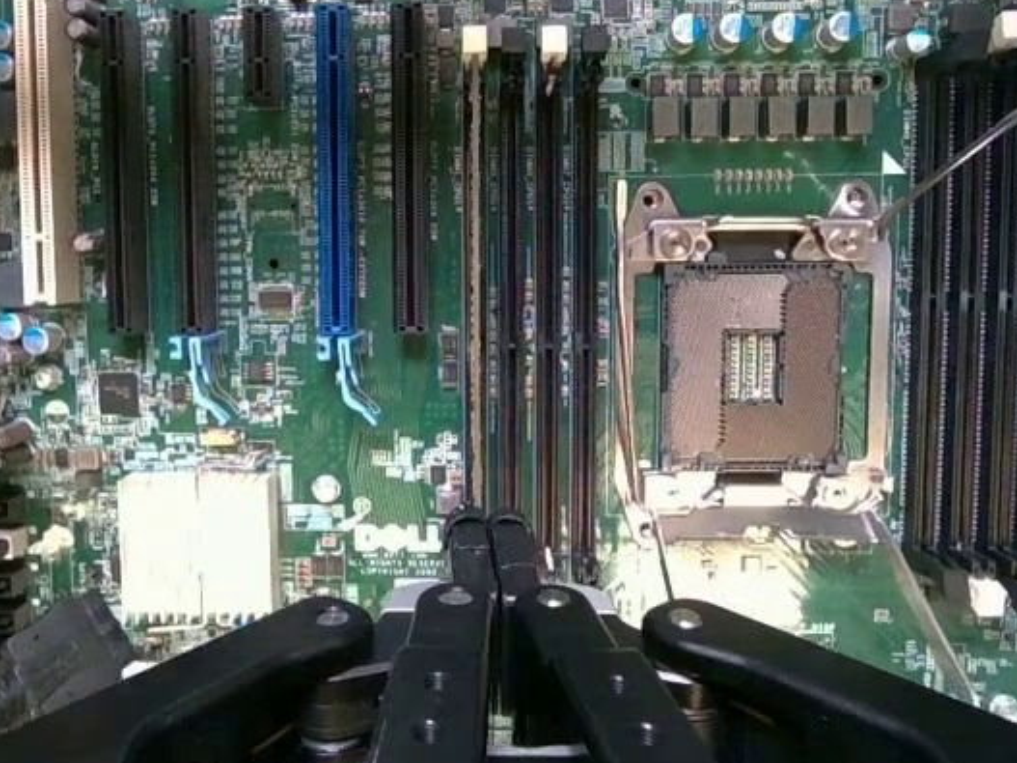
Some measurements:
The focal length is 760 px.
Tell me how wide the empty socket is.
For the empty socket, the width is 4.6 centimetres.
